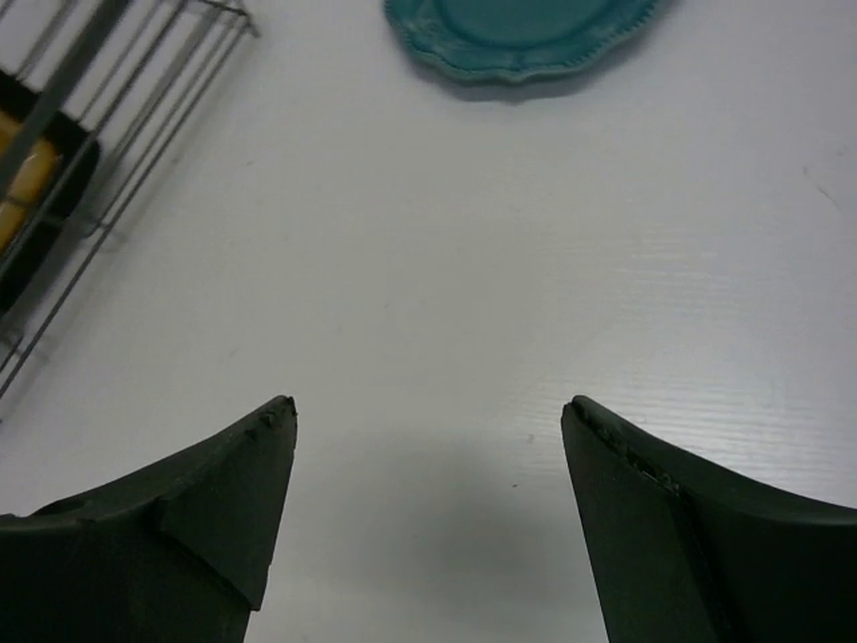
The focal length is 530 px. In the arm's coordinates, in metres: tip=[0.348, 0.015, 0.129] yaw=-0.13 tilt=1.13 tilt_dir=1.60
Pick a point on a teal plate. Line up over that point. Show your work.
Teal plate: pixel (510, 40)
Where the gripper would land: (514, 436)
Offset right in the picture ≈ 0.011 m
Offset up in the picture ≈ 0.246 m
Picture right, in the arm's axes = (cos(yaw), sin(yaw)) = (cos(-0.13), sin(-0.13)) = (0.992, -0.130)
Picture up, in the arm's axes = (-sin(yaw), cos(yaw)) = (0.130, 0.992)
Move = offset right · picture right + offset up · picture up = 0.011 · (0.992, -0.130) + 0.246 · (0.130, 0.992) = (0.043, 0.243) m
New position = tip + move = (0.348, 0.015) + (0.043, 0.243) = (0.391, 0.258) m
Length of the move = √(0.043² + 0.243²) = 0.247 m
Already lined up (within 0.02 m)? 0.247 ≥ 0.02, so no
